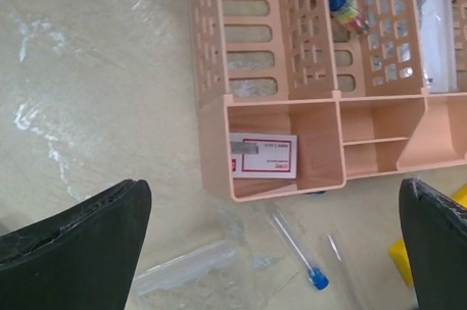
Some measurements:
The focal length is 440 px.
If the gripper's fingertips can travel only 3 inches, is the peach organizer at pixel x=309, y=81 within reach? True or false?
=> false
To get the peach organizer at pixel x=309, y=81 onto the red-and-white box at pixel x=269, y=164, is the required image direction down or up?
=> down
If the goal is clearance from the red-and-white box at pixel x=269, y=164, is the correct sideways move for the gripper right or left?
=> right
